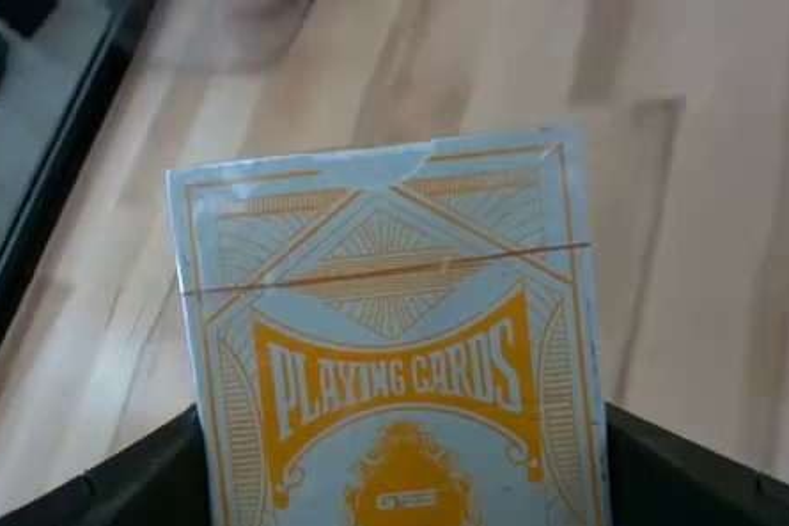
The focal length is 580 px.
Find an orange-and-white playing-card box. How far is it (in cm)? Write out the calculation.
Position in the image: (387, 291)
Edges: (203, 423), (596, 379)
Span in pixels = sqrt((596 - 203)^2 + (423 - 379)^2) = 395 px
Physical span: about 6.2 cm
Distance = focal length * physical span / span in pixels = 580 * 6.2 / 395 = 9.1 cm
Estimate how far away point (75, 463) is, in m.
0.30
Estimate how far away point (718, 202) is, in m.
0.20
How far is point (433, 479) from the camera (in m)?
0.09
